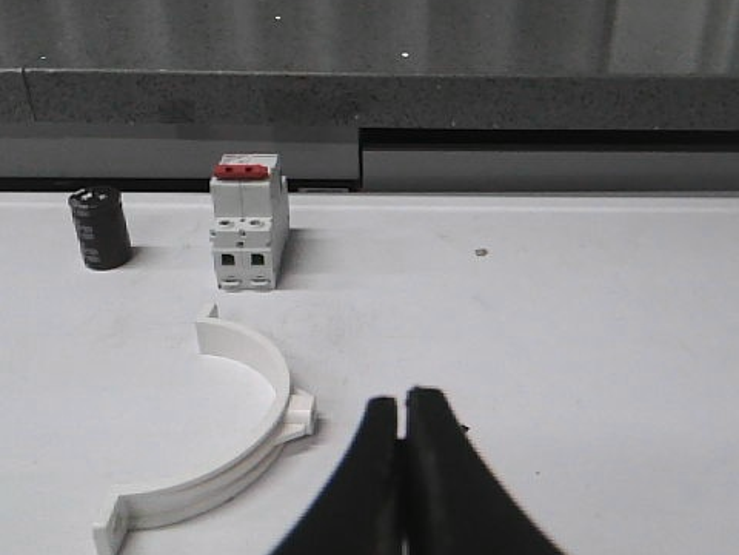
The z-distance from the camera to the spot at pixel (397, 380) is 396 mm.
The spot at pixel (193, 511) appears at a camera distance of 325 mm.
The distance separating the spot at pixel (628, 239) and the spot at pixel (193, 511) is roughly 337 mm.
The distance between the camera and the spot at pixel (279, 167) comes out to 477 mm.
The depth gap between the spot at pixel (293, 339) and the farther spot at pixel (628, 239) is 86 mm.
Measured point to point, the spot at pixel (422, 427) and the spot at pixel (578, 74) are 459 mm apart.
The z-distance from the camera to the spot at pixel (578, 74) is 509 mm.
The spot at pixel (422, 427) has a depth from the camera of 100 mm.
